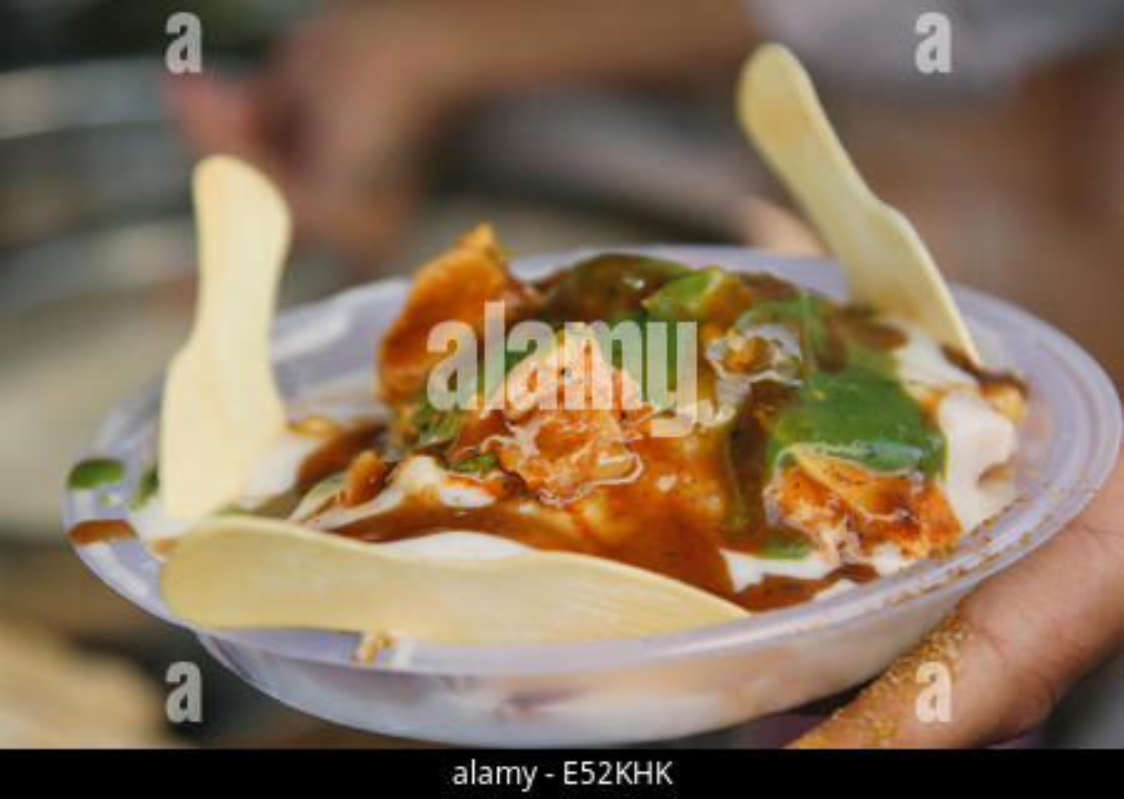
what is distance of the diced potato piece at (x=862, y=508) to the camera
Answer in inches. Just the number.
11.1
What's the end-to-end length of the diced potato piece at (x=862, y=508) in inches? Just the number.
1.1
